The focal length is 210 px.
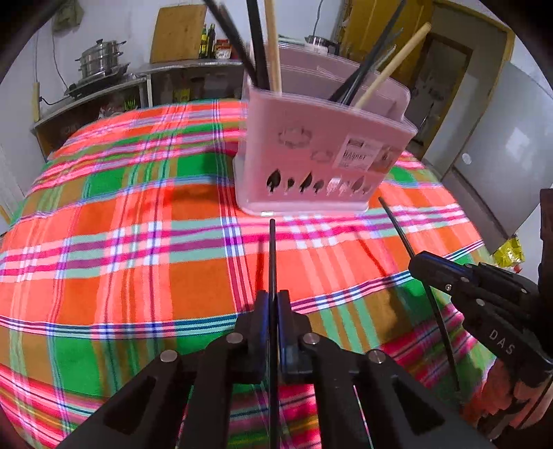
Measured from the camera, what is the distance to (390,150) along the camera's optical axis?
152 millimetres

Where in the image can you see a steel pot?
(100,57)

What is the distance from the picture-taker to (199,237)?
160 millimetres

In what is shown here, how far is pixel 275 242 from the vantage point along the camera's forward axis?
0.534 feet

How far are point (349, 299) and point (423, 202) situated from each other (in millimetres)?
227

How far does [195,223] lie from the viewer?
16.7cm

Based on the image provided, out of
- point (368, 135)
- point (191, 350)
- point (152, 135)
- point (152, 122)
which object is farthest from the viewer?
point (152, 122)

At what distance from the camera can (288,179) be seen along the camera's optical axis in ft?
0.556

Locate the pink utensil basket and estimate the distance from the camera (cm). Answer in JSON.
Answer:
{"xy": [321, 152], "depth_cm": 14.8}

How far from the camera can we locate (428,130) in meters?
2.586

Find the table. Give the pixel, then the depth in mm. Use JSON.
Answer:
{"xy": [138, 241], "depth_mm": 146}

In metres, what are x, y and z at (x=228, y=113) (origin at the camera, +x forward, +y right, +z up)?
(0.330, -0.083, 0.233)

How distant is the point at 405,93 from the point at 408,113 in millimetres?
3668

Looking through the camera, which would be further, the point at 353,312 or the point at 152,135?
the point at 152,135

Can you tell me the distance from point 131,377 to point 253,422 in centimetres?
8.2

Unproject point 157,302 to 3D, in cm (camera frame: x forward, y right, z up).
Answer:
(12.5, -7.9, -4.2)

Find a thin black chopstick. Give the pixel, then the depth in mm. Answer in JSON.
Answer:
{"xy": [272, 255], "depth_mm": 150}

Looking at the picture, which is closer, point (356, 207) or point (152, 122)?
point (356, 207)

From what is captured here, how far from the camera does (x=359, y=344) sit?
134 millimetres

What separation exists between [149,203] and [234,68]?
1395 millimetres

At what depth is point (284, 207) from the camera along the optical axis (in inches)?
7.57
